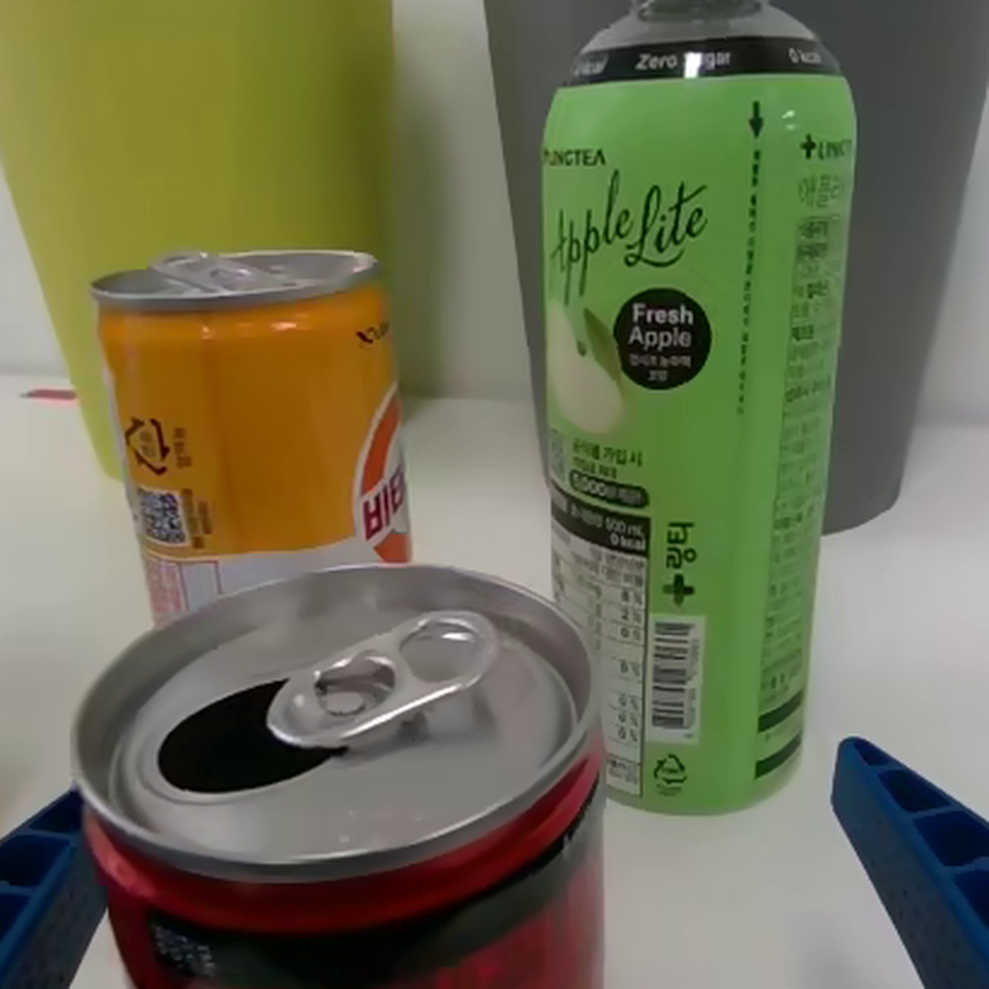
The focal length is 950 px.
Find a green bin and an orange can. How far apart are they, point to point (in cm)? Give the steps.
Green bin: pixel (184, 164), depth ≈ 38.2 cm
Orange can: pixel (251, 431), depth ≈ 15.7 cm
Gap in the image plane ≈ 15.1 cm
Depth gap = 38.2 - 15.7 = 22.5 cm
Straight-line distance = √(gap in the image plane² + depth gap²) = √(15.1² + 22.5²) = 27.1 cm
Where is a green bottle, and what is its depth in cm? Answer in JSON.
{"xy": [689, 357], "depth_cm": 18.2}
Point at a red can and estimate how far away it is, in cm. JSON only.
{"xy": [350, 908], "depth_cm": 7.5}
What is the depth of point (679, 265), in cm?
17.6
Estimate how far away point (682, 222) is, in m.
0.173
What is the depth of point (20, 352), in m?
0.672
